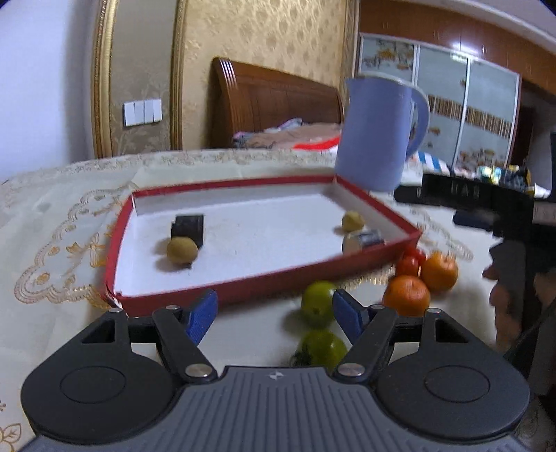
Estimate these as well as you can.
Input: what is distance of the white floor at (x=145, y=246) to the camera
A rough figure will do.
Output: 26cm.
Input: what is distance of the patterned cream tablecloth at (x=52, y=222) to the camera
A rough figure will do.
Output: 28cm.
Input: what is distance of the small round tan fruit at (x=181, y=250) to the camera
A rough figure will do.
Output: 23cm.
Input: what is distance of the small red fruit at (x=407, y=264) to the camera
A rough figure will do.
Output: 24cm.
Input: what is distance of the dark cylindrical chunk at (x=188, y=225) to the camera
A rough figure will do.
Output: 25cm.
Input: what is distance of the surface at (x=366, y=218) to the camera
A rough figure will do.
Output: 36cm.
